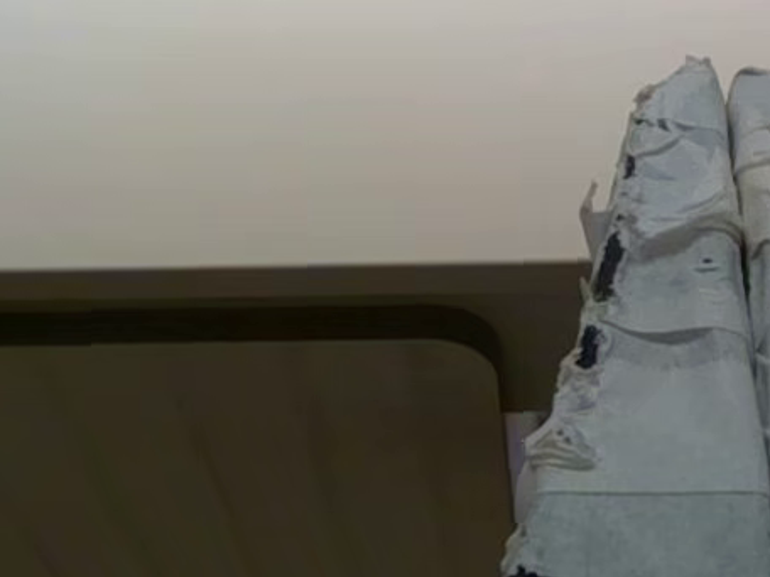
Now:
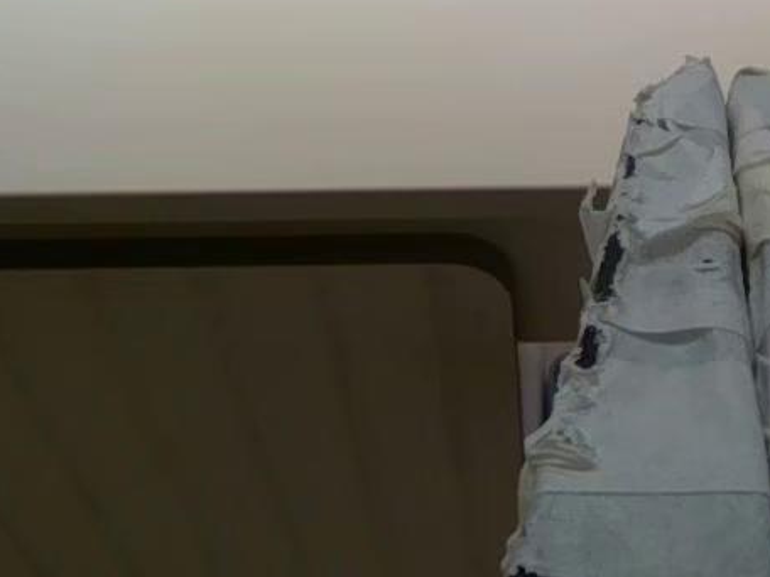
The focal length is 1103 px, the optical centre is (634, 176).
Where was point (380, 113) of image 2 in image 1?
[357, 174]
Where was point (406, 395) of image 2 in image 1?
[386, 468]
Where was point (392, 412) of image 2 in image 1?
[372, 485]
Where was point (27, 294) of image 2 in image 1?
out of view
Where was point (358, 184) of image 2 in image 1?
[332, 254]
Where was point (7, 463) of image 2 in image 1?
out of view
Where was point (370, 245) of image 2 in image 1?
[345, 317]
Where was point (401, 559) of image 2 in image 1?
out of view
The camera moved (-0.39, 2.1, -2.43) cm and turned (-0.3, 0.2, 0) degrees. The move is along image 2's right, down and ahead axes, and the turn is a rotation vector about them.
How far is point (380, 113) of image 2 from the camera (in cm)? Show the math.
Match in image 1: (357, 174)
Lens distortion: small
Without the rotation = (357, 174) rotated by (0.3, -0.2, 0) degrees = (353, 168)
Shift in y = 168 - 113 = 55 px
Pixels from centre = 168 - 176 = -8 px
Depth = (focal length * move down - pixels from centre * move ahead) / shift = (1103 * 2.1 - (-8) * (-2.43)) / 55 = (2316.3 - 19.44) / 55 = 2296.86 / 55 = 41.8 cm
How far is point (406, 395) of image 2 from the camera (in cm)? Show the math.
Match in image 1: (386, 468)
Lens distortion: small
Without the rotation = (386, 468) rotated by (0.3, -0.2, 0) degrees = (382, 462)
Shift in y = 462 - 395 = 67 px
Pixels from centre = 462 - 176 = 286 px
Depth = (focal length * move down - pixels from centre * move ahead) / shift = (1103 * 2.1 - 286 * (-2.43)) / 67 = (2316.3 - (-694.98)) / 67 = 3011.28 / 67 = 44.9 cm
